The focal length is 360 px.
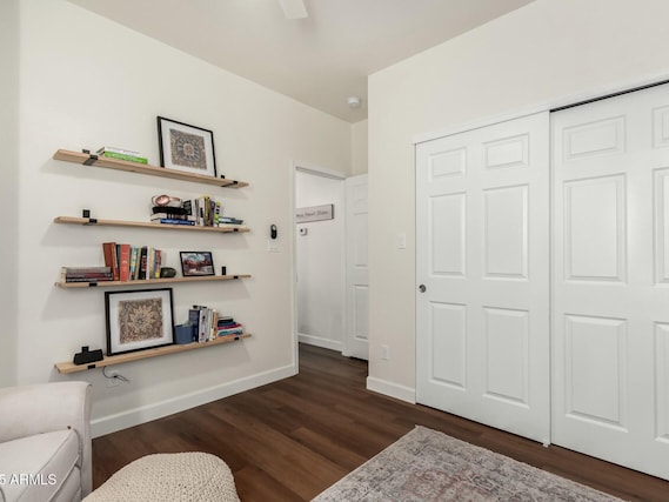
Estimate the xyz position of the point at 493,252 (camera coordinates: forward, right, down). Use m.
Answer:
(2.44, 1.08, 0.01)

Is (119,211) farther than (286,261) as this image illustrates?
No

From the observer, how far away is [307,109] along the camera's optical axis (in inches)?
149

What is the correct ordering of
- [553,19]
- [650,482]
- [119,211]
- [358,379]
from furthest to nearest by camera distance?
[358,379]
[119,211]
[553,19]
[650,482]

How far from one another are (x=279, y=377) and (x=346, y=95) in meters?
2.81

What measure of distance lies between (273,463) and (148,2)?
289 cm

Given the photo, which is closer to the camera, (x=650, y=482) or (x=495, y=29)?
(x=650, y=482)

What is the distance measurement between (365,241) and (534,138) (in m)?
2.11

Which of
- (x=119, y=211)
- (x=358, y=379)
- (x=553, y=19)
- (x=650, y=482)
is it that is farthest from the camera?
(x=358, y=379)

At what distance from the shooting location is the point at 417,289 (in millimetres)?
2854

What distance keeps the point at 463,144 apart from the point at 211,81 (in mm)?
2109

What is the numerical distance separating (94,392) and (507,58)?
11.5 feet

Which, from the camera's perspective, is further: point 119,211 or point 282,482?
point 119,211

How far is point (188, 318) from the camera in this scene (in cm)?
284

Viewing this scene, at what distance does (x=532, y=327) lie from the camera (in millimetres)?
2256

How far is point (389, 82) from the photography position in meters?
3.08

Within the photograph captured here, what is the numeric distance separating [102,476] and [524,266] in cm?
270

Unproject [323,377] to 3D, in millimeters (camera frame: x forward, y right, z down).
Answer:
(3507, -96, 1222)

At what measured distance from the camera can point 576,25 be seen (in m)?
2.09

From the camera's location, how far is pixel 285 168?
11.7 feet

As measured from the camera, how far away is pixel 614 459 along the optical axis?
1949 mm

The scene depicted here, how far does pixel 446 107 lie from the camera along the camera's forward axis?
270 cm

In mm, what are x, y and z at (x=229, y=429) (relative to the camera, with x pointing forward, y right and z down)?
(2469, -697, 1197)
